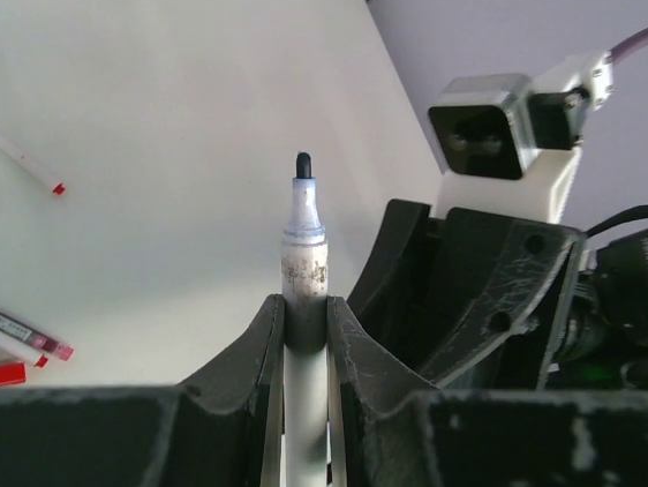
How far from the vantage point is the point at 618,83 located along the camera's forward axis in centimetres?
67.4

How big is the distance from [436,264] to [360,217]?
0.392 meters

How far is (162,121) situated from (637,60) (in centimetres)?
66.4

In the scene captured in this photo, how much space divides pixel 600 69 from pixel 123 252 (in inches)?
13.01

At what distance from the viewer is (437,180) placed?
789mm

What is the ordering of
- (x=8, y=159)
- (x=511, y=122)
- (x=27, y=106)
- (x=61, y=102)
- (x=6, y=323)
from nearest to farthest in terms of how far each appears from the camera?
1. (x=511, y=122)
2. (x=6, y=323)
3. (x=8, y=159)
4. (x=27, y=106)
5. (x=61, y=102)

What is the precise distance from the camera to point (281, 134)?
1.790ft

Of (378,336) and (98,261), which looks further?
(98,261)

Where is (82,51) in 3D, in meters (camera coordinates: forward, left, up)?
(0.396, 0.217, 0.173)

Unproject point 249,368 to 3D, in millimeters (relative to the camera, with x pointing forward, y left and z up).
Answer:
(86, 14, -24)

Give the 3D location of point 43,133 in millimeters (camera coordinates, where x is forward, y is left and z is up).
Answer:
(345, 221, 87)

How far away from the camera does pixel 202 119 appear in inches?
18.30

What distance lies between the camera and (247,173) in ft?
1.577

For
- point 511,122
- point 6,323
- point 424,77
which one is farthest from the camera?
point 424,77

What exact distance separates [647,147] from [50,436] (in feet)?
2.667

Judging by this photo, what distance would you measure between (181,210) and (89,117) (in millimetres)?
109

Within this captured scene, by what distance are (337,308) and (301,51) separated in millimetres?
594

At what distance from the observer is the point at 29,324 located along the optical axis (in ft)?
0.956

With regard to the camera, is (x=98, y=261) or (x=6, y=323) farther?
(x=98, y=261)

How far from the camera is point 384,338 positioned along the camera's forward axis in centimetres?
19.8

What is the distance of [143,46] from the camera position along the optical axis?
1.463ft

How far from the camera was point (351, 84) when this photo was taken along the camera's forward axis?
704 millimetres
